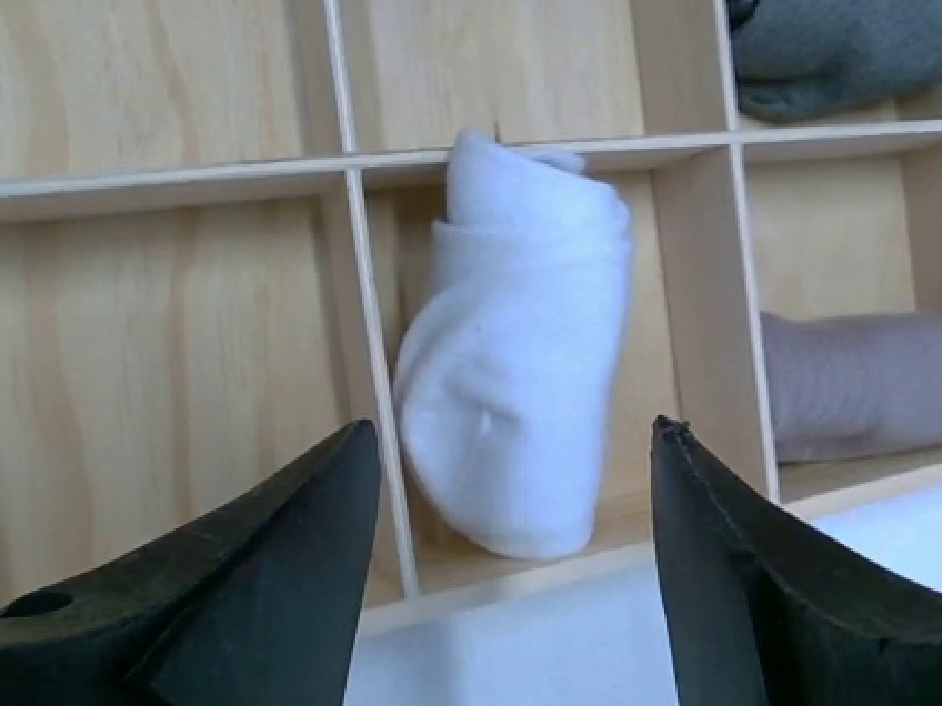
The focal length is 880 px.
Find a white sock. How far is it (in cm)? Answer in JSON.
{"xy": [512, 349], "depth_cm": 21.5}
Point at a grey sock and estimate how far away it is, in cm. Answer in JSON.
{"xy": [847, 23], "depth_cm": 26.6}
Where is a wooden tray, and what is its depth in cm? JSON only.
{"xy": [156, 63], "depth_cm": 23.5}
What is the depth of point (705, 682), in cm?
9.9
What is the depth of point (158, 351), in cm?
23.5
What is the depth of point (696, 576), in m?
0.10
